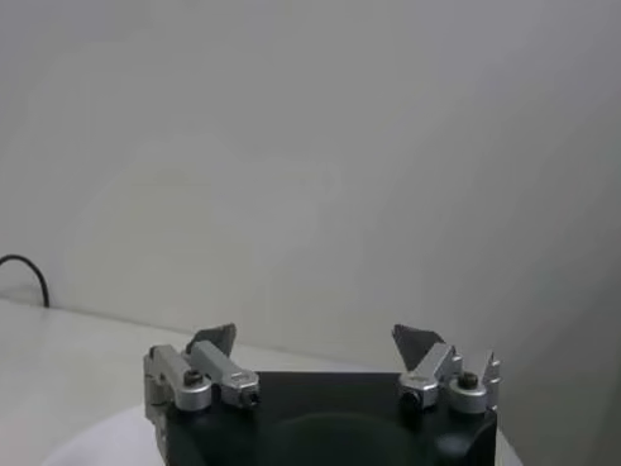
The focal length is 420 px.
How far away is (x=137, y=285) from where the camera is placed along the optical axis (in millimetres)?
628

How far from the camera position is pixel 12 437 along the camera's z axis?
0.335 metres

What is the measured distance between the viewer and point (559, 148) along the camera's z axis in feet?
1.875

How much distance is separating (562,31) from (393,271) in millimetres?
380

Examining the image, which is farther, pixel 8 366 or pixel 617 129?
pixel 617 129

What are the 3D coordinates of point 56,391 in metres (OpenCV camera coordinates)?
(-0.256, 0.159, 0.408)

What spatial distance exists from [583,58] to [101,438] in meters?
0.688

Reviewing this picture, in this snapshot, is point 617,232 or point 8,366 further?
point 617,232

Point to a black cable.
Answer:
(12, 257)

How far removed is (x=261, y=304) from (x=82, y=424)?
298 mm

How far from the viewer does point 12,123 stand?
600 mm

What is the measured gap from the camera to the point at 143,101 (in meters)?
0.586

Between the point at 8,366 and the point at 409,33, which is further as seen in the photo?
the point at 409,33

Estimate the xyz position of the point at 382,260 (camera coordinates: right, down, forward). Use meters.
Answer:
(0.102, 0.039, 0.605)

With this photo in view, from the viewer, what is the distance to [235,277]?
61.9 centimetres

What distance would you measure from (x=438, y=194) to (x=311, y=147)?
187mm

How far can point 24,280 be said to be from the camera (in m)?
0.630

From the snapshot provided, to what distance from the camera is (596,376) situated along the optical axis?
0.618m
